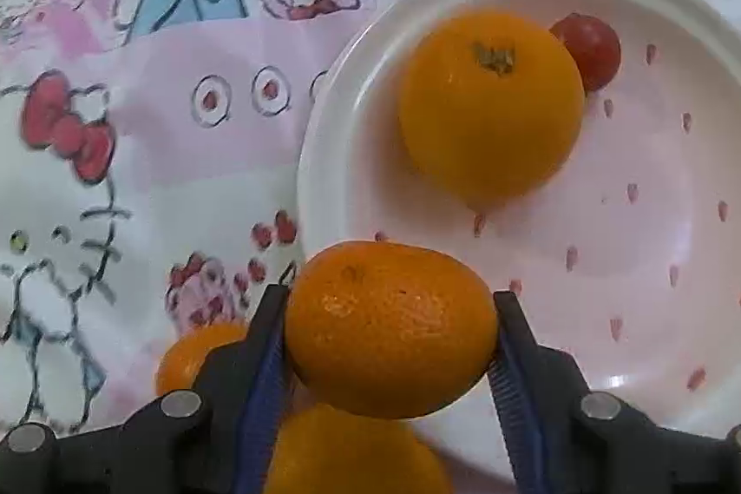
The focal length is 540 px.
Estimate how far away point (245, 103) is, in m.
0.187
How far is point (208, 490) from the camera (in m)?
0.064
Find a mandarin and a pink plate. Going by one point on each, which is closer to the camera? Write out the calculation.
Mandarin: pixel (390, 329), depth ≈ 9.3 cm
Pink plate: pixel (688, 270), depth ≈ 18.3 cm
Depths: 9.3 < 18.3
Closer to the camera: mandarin
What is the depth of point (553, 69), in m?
0.157
